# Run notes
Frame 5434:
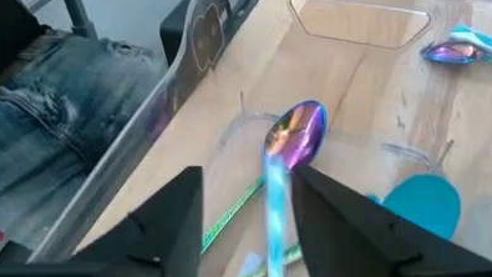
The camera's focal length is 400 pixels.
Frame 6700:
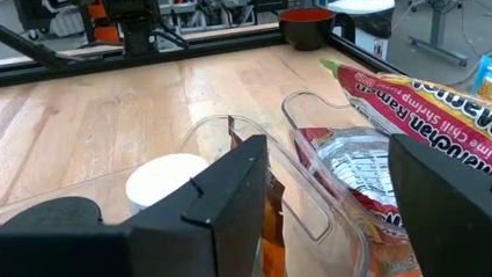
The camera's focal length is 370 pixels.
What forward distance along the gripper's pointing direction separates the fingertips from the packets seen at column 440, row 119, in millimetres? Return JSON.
{"value_mm": 94}
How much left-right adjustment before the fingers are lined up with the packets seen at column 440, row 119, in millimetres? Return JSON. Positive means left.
{"left_mm": -73}
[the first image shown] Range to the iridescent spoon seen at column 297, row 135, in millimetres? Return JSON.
{"value_mm": 252}
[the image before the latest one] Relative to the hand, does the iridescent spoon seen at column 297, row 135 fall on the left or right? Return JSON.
{"value": "right"}
